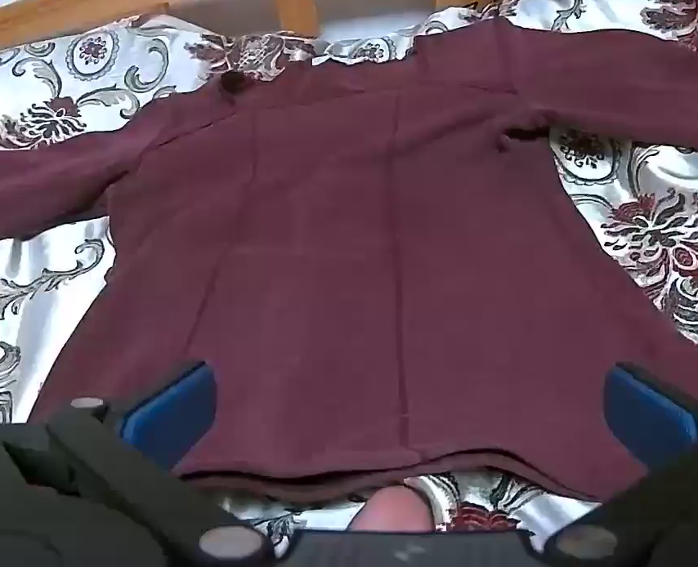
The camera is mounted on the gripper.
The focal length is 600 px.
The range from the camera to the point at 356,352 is 332 mm.
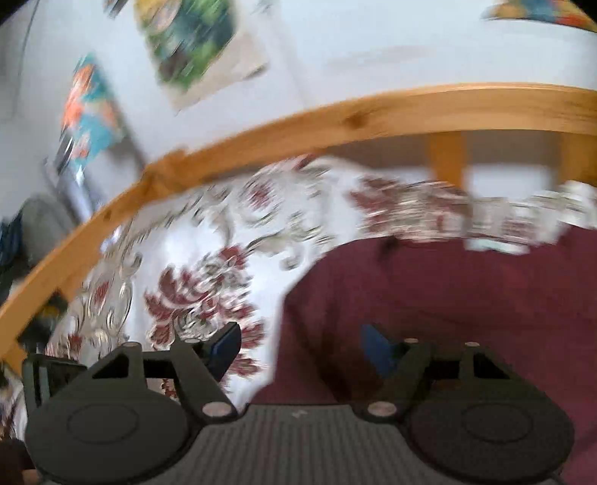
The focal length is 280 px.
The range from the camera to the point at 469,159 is 297 mm.
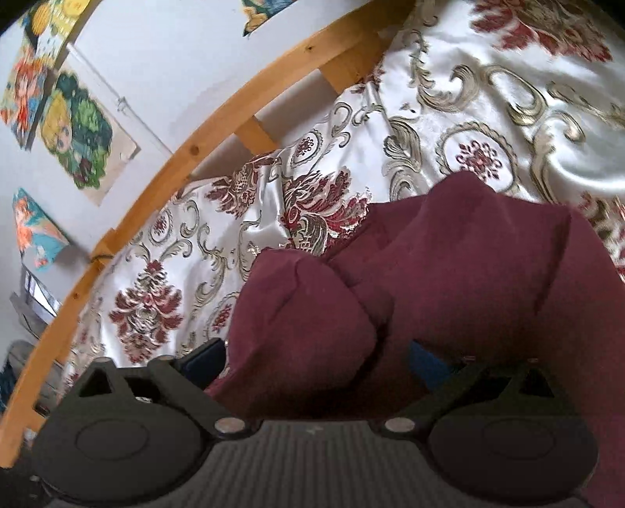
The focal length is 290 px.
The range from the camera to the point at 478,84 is 184 mm.
